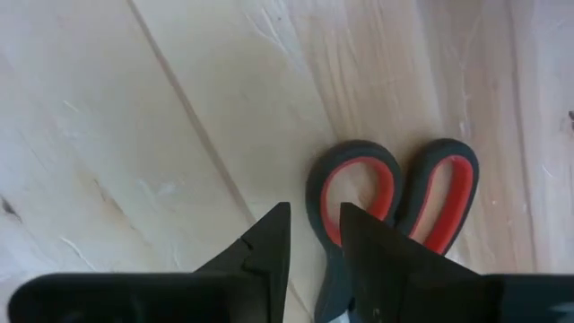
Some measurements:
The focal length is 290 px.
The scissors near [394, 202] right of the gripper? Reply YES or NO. YES.
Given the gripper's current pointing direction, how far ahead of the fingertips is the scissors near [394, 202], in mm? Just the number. 12
